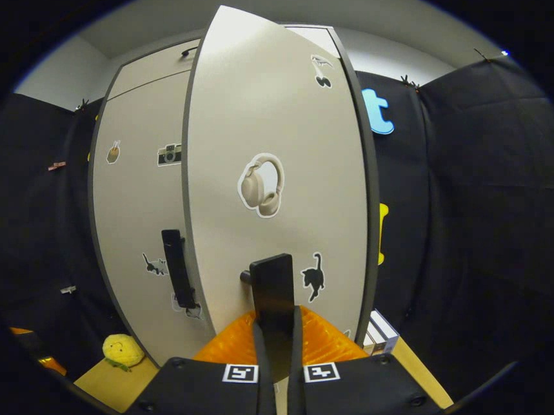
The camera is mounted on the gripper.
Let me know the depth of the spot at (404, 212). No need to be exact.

The scene depth at the spot at (404, 212) is 70 centimetres.

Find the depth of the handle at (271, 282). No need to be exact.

The distance between the lens and the handle at (271, 282) is 12 centimetres.

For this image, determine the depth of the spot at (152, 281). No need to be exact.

Seen from the camera, the spot at (152, 281) lies at a depth of 28 centimetres.

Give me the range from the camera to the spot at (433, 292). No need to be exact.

The picture puts the spot at (433, 292) at a depth of 64 centimetres.

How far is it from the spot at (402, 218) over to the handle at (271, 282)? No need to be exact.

A straight line from the spot at (402, 218) to the handle at (271, 282) would be 76 centimetres long.

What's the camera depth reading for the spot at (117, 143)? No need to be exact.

The range from the camera to the spot at (117, 143) is 27 centimetres.

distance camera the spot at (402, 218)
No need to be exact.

The scene depth at the spot at (402, 218) is 70 centimetres.

